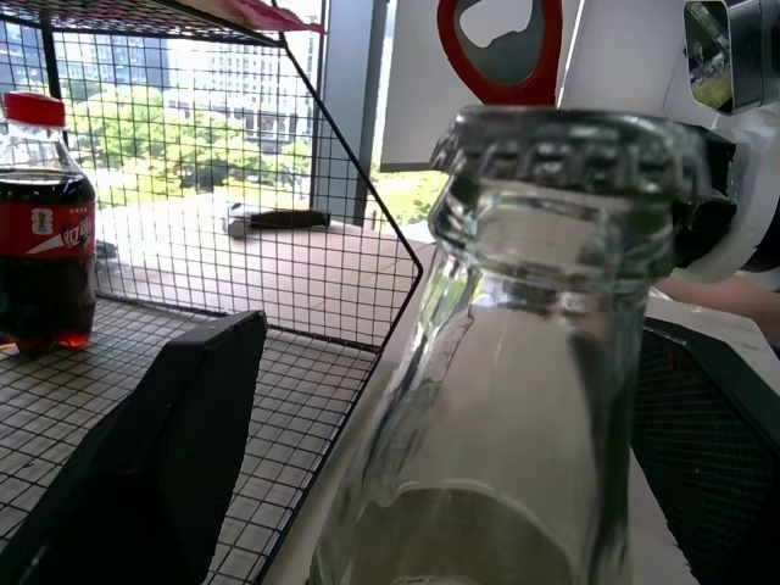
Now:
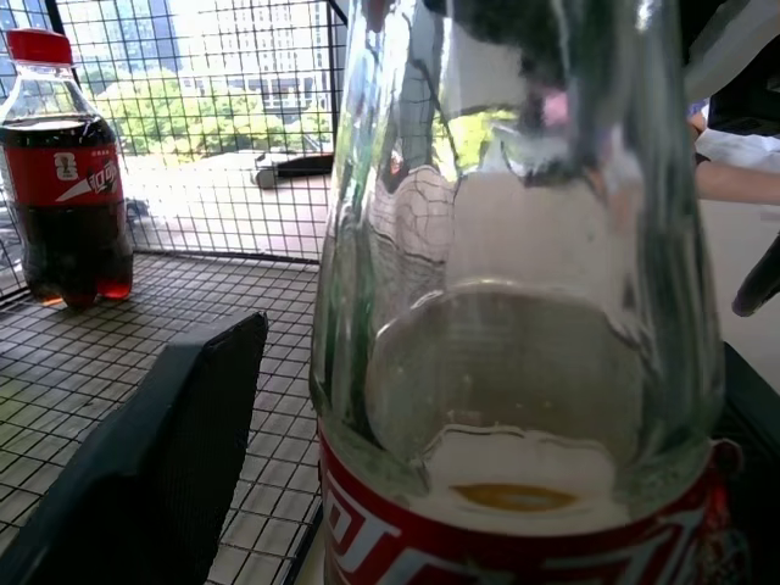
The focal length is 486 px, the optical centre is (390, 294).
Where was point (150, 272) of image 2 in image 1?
[109, 321]
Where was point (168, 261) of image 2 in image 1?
[130, 310]
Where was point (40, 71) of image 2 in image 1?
[31, 131]
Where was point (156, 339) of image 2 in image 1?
[107, 397]
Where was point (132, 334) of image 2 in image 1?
[83, 389]
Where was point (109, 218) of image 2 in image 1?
[77, 272]
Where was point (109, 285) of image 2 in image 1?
[66, 334]
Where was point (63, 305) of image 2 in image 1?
[15, 350]
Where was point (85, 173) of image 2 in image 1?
[60, 229]
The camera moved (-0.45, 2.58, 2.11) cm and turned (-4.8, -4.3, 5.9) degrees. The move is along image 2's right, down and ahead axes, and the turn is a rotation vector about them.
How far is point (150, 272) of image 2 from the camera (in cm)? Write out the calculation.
In image 1: (109, 321)
Lens distortion: small
With the camera's turn undone = (109, 321) rotated by (4.8, 4.3, -5.9) degrees = (159, 306)
Shift in y = 306 - 272 = 34 px
Pixels from centre = 306 - 294 = 12 px
Depth = (focal length · move down - pixels from centre · move ahead) / shift = (486 · 2.58 - 12 · 2.11) / 34 = (1253.88 - 25.32) / 34 = 1228.56 / 34 = 36.1 cm
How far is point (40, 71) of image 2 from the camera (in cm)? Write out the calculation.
In image 1: (31, 131)
Lens distortion: small
With the camera's turn undone = (31, 131) rotated by (4.8, 4.3, -5.9) degrees = (59, 130)
Shift in y = 130 - 71 = 59 px
Pixels from centre = 130 - 294 = -164 px
Depth = (focal length · move down - pixels from centre · move ahead) / shift = (486 · 2.58 - (-164) · 2.11) / 59 = (1253.88 - (-346.04)) / 59 = 1599.92 / 59 = 27.1 cm
